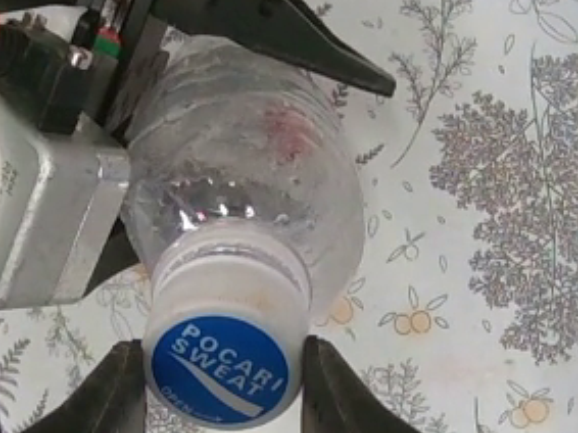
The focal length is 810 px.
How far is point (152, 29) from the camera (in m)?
0.210
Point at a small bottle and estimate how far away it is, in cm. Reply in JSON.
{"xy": [244, 207], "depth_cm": 16.7}
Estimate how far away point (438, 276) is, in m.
0.357
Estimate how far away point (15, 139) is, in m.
0.164
